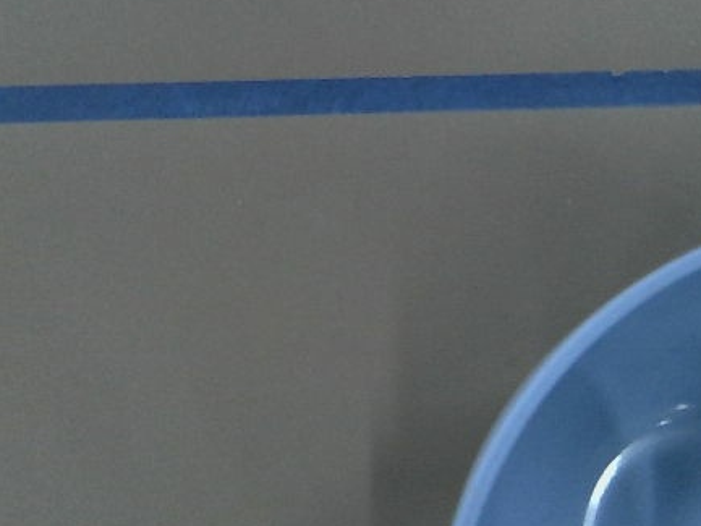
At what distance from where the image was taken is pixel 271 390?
0.20 meters

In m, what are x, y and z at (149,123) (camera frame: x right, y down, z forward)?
(-0.053, -0.037, 0.199)

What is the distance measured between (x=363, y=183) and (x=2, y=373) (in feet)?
0.35

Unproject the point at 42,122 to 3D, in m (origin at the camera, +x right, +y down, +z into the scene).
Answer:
(-0.081, -0.037, 0.199)

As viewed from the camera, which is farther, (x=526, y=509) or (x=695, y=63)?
(x=695, y=63)

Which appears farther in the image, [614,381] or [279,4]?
[279,4]

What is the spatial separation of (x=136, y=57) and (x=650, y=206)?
142 mm

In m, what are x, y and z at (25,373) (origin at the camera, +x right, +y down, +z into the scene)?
(-0.084, 0.028, 0.195)

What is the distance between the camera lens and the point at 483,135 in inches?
7.80

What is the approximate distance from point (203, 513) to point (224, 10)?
0.13m

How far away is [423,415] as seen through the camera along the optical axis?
19.4 cm

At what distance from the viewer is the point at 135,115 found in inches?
7.84

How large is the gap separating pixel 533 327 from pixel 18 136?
0.14 m

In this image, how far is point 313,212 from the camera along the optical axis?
0.647ft

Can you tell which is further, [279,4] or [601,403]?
[279,4]

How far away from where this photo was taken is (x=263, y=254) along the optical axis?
0.645 ft

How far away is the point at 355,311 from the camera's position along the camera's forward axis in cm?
19.6

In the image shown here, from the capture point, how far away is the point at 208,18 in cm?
20.1

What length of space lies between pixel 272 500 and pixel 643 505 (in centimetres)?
9.2

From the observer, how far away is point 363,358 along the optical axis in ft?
0.64

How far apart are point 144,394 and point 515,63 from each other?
0.13m
